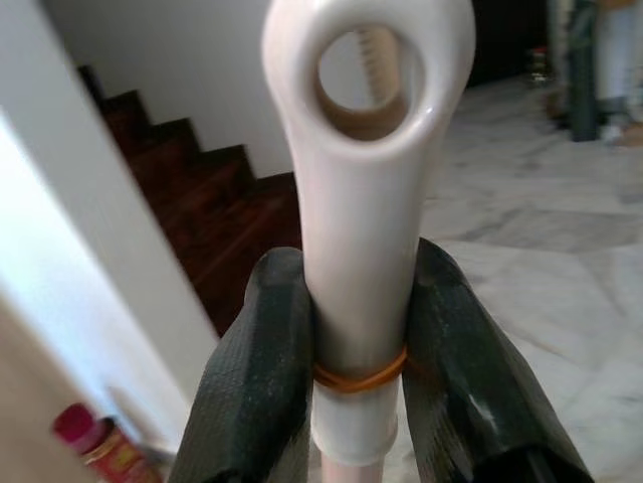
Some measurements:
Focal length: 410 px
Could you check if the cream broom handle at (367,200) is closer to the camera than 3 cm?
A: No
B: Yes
A
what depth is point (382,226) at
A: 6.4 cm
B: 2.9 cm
A
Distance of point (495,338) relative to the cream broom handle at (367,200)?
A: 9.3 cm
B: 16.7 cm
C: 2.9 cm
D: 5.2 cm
C
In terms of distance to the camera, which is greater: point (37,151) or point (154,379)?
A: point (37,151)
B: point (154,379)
B
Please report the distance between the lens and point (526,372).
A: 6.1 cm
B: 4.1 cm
A
